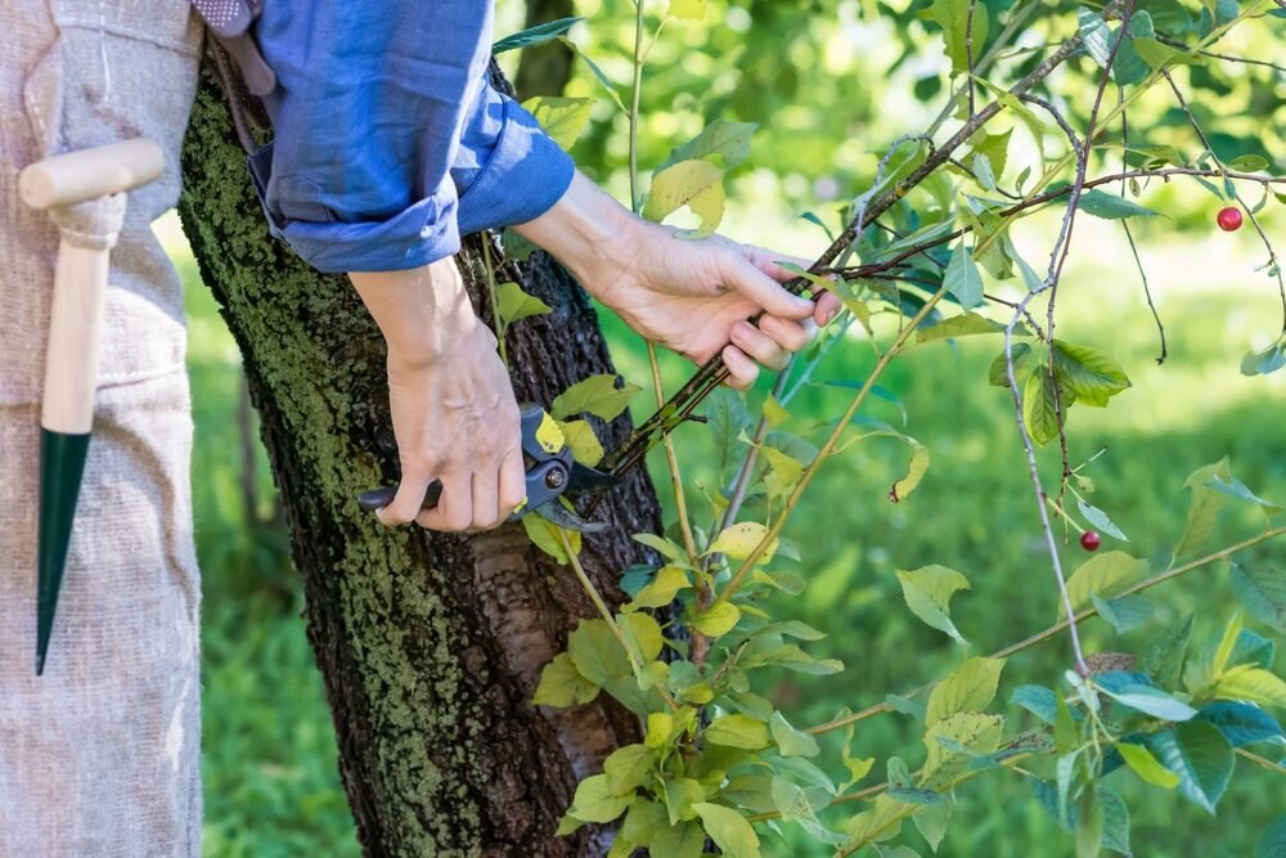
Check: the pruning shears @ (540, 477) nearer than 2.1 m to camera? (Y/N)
Y

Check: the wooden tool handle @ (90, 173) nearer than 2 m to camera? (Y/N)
Y

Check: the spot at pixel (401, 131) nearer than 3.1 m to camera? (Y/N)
Y

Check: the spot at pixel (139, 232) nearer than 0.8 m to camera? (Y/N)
N

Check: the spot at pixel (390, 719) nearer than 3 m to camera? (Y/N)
Y

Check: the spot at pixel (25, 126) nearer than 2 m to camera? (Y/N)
Y

